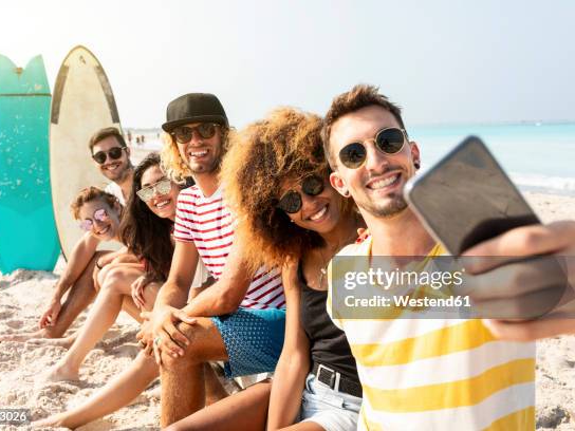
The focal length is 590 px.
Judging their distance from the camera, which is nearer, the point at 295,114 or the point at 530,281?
the point at 530,281

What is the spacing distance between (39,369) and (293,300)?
184cm

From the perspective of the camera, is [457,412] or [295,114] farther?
[295,114]

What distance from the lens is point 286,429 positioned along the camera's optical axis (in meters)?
1.78

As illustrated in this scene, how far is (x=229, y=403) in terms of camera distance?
200cm

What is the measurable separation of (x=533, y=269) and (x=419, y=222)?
22.9 inches

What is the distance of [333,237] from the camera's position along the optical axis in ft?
6.65

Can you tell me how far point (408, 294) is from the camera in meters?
1.39

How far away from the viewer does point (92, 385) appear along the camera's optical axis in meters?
2.97

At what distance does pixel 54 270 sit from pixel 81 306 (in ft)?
6.57

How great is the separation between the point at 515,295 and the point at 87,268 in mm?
3425

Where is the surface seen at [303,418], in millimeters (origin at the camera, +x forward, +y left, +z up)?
(1888, -52, -648)

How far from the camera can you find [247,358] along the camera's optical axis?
2.24 metres

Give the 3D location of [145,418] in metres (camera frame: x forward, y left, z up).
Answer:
(2.60, 0.63, -0.90)

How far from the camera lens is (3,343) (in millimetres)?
3390

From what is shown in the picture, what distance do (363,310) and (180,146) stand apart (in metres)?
1.70

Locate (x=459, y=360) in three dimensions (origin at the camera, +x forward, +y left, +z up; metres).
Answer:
(1.26, -0.36, -0.31)

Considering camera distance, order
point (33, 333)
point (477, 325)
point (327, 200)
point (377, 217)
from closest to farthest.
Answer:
1. point (477, 325)
2. point (377, 217)
3. point (327, 200)
4. point (33, 333)

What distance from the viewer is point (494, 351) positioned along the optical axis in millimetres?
1261

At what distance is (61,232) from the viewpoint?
5.43 metres

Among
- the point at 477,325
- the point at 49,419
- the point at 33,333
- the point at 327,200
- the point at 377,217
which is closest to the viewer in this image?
the point at 477,325

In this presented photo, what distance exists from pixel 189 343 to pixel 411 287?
1.04 m

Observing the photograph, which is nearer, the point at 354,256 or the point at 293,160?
the point at 354,256
